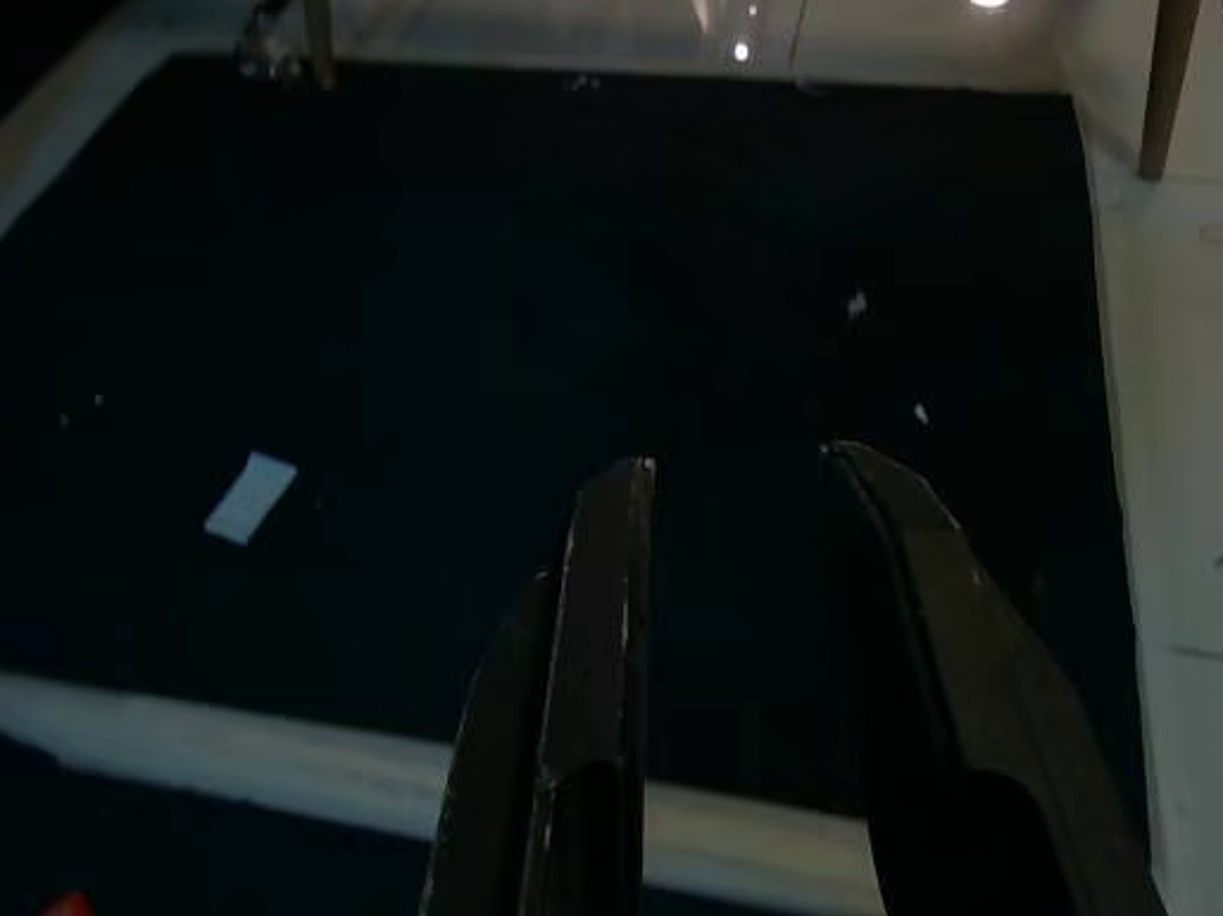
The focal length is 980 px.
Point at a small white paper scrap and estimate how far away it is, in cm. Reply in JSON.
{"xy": [267, 477], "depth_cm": 93.2}
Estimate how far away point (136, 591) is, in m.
0.873
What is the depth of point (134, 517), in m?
0.921
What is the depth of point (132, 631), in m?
0.851
